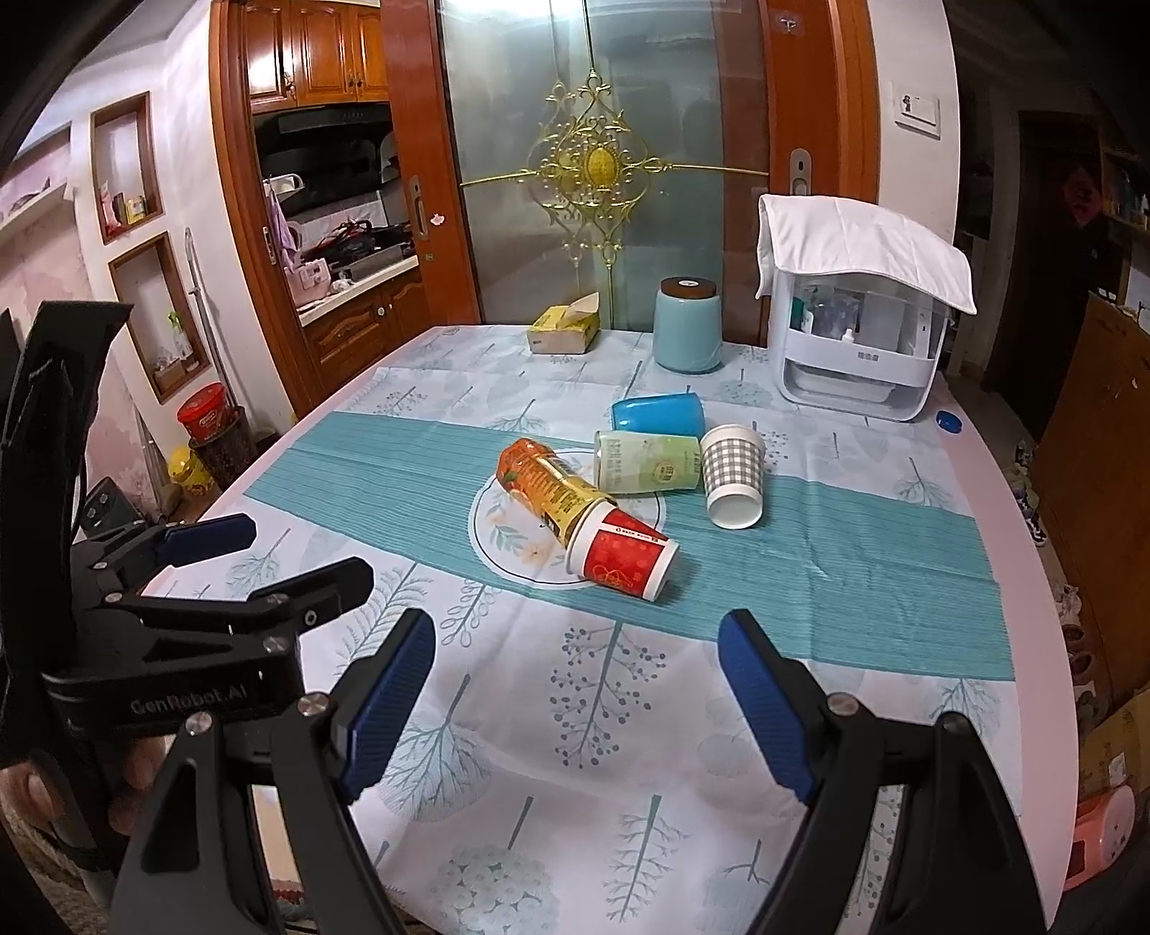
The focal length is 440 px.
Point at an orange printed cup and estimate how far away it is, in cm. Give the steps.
Pixel: (547, 486)
Edges: (527, 508), (565, 464)
Apparent size = √((565 - 527)² + (508 - 464)²) = 58 px
Physical size ≈ 5.5 cm
Depth = focal length · physical size / apparent size = 440 · 5.5 / 58 = 41.7 cm
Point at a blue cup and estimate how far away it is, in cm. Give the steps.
Pixel: (658, 414)
Edges: (611, 407), (704, 416)
Apparent size = √((704 - 611)² + (416 - 407)²) = 93 px
Physical size ≈ 10.7 cm
Depth = focal length · physical size / apparent size = 440 · 10.7 / 93 = 50.6 cm
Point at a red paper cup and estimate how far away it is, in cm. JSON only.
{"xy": [624, 556], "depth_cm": 34.0}
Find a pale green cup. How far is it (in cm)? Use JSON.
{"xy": [647, 461], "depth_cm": 42.9}
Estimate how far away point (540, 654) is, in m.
0.338
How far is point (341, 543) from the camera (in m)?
0.446
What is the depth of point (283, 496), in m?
0.521
